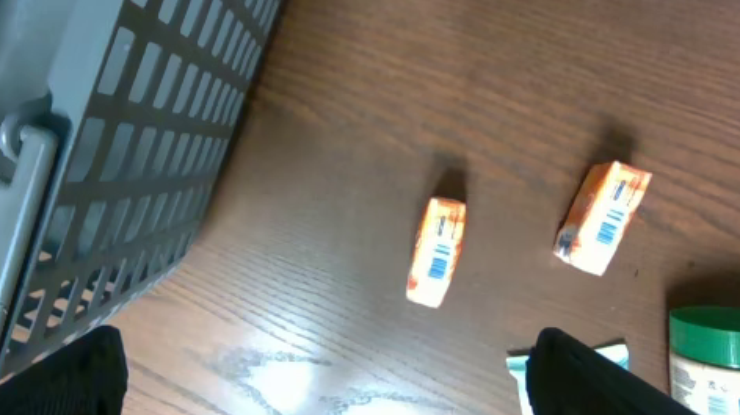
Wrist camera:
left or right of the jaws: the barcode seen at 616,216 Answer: right
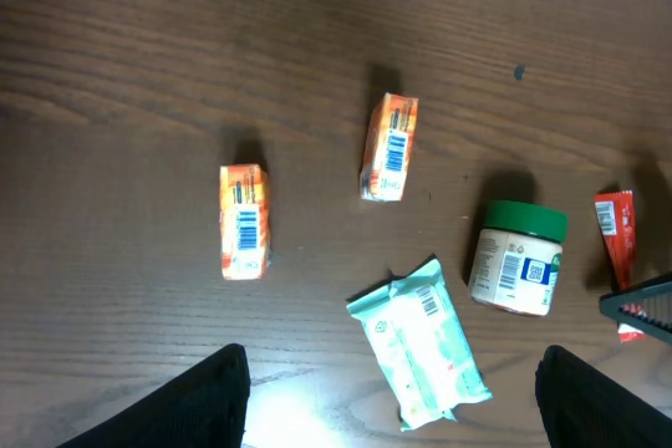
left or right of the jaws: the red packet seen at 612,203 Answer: right
